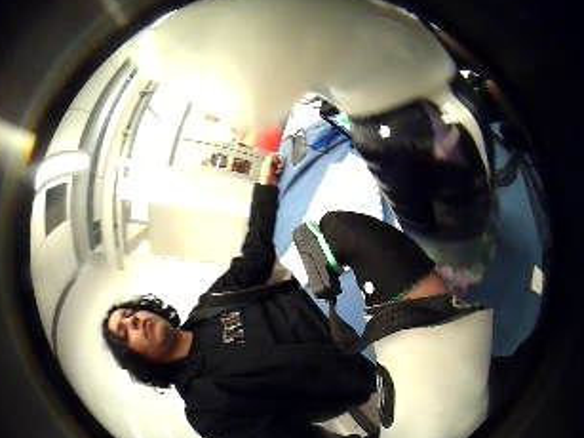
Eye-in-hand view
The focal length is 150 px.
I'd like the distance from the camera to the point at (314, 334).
approx. 277mm
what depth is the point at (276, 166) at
approx. 590mm
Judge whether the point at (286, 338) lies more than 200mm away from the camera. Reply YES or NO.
YES
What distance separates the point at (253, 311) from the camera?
approx. 351mm
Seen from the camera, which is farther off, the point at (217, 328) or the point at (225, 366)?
the point at (217, 328)
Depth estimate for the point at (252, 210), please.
approx. 543mm
